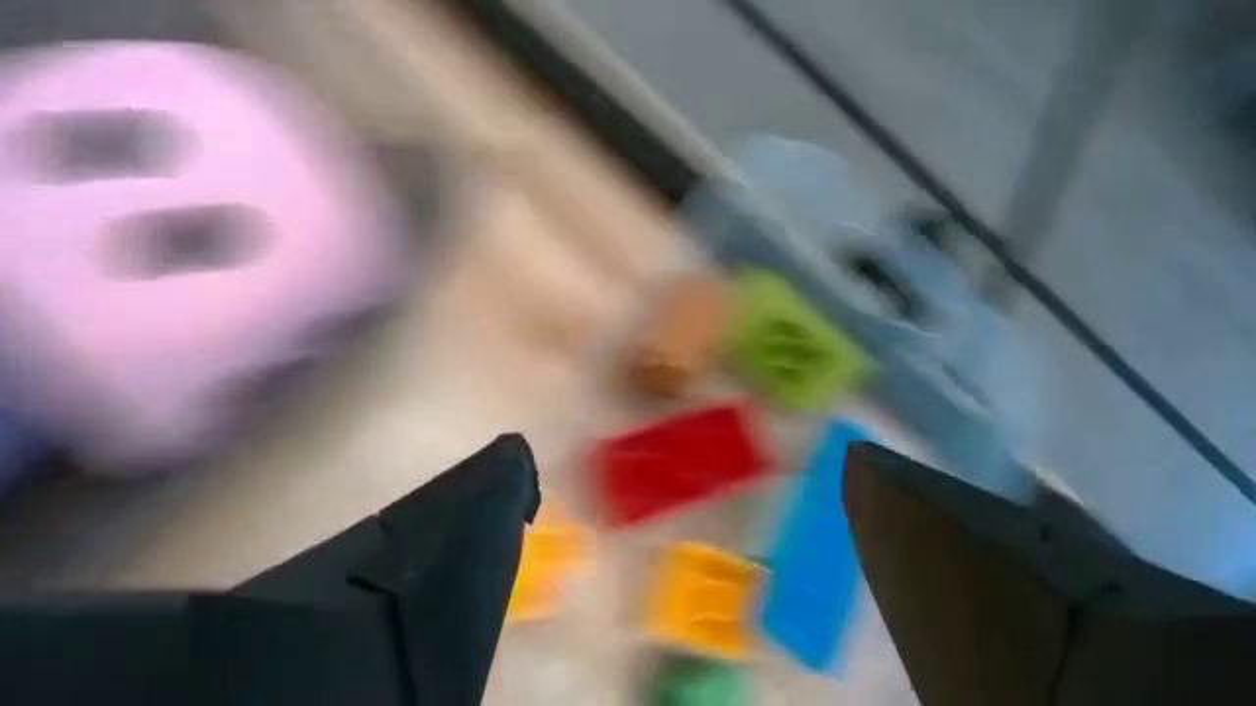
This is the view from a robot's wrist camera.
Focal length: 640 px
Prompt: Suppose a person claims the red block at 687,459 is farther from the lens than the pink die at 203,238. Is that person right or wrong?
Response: Right

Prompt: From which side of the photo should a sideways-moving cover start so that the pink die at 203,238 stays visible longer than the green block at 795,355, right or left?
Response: Right

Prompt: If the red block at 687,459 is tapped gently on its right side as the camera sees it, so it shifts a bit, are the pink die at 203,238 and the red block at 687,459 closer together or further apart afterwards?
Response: Closer together

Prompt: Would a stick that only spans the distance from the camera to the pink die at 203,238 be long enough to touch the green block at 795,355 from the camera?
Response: No

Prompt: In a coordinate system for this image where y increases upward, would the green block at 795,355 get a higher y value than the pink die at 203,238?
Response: No

